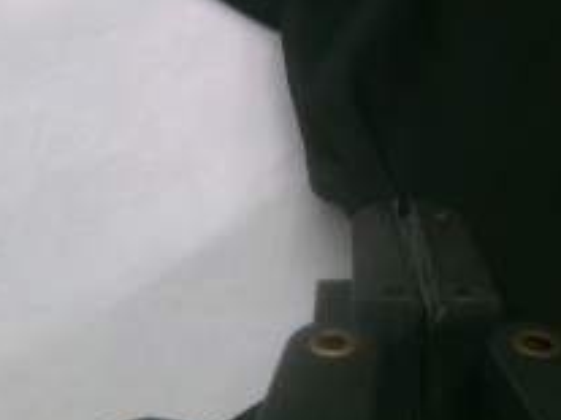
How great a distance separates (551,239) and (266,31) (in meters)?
0.085

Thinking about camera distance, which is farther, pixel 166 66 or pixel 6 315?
pixel 166 66

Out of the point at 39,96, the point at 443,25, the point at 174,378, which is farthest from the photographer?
the point at 443,25

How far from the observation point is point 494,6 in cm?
16.4

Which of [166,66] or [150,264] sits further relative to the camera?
[166,66]

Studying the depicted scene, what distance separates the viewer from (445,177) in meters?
0.127

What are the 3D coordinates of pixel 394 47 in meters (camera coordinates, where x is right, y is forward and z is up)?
(0.028, 0.143, 0.040)

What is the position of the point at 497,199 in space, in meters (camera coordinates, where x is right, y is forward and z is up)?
(0.050, 0.130, 0.002)

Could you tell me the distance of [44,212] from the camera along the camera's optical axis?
0.120 metres

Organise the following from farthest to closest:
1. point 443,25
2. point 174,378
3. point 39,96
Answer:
point 443,25 → point 39,96 → point 174,378

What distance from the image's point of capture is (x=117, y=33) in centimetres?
14.1

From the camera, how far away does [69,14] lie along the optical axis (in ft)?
0.463

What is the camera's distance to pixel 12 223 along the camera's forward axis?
11.8cm

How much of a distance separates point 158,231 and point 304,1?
2.72 inches

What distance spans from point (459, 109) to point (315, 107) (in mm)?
38

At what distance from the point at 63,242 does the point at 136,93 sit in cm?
3.7

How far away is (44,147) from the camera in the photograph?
12.6 centimetres

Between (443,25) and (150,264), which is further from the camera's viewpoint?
(443,25)

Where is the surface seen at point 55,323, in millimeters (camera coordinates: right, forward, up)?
(-40, 111, -21)

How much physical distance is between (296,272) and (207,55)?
5.7 cm

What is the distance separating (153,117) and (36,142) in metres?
0.024

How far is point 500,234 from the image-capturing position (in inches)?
4.95

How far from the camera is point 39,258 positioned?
0.381 feet
